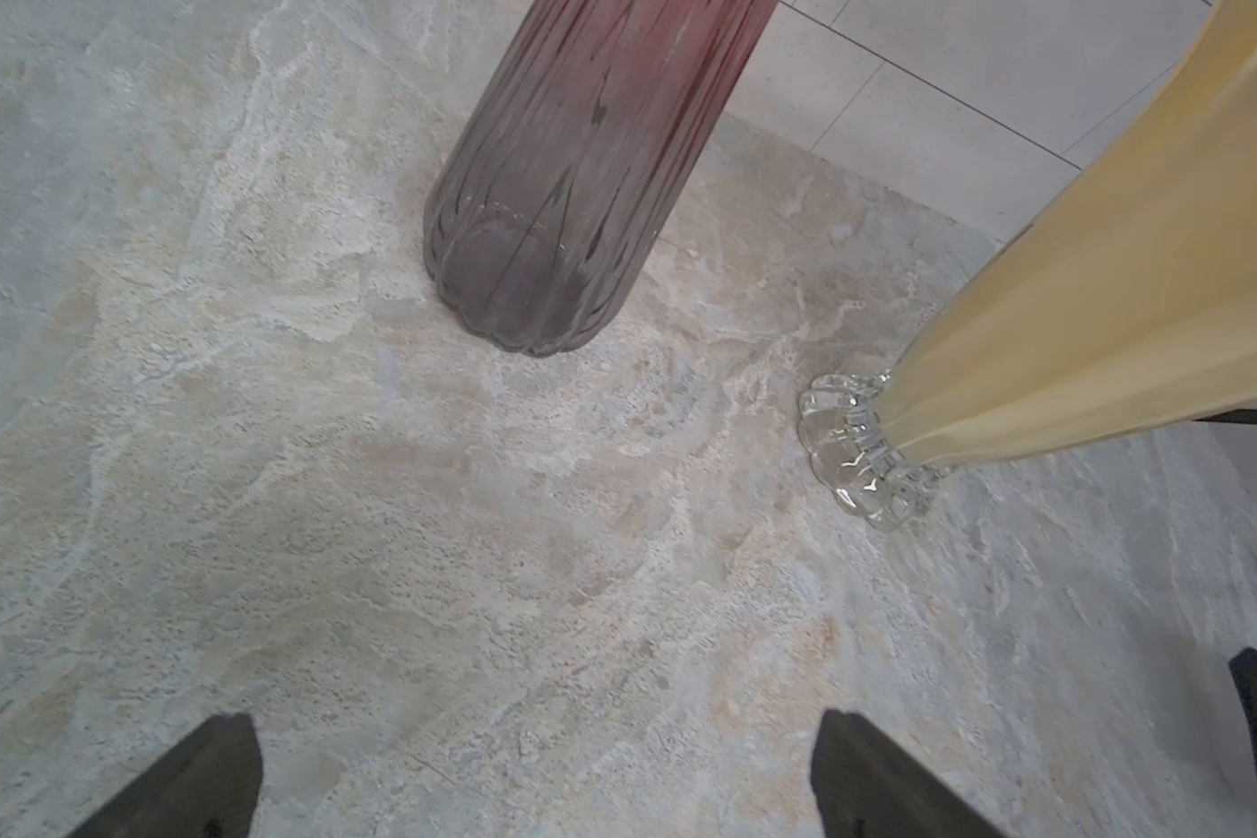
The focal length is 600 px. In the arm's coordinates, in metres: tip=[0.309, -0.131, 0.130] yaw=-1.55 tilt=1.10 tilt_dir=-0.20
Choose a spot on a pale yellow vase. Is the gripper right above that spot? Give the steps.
Pale yellow vase: at (1217, 273)
Spot straight below the gripper: (390, 768)
Error right in the image ≈ 0.208 m
Error up in the image ≈ 0.121 m
Image right, in the arm's axes = (cos(yaw), sin(yaw)) = (cos(-1.55), sin(-1.55)) = (0.021, -1.000)
Image up, in the arm's axes = (-sin(yaw), cos(yaw)) = (1.000, 0.021)
Move = error right × image right + error up × image up = 0.208 × (0.021, -1.000) + 0.121 × (1.000, 0.021) = (0.125, -0.205) m
Target = tip + move = (0.309, -0.131) + (0.125, -0.205) = (0.434, -0.336) m
Distance to move = √(0.125² + (-0.205)²) = 0.240 m
Lined up (within 0.02 m)? 0.240 ≥ 0.02, so no
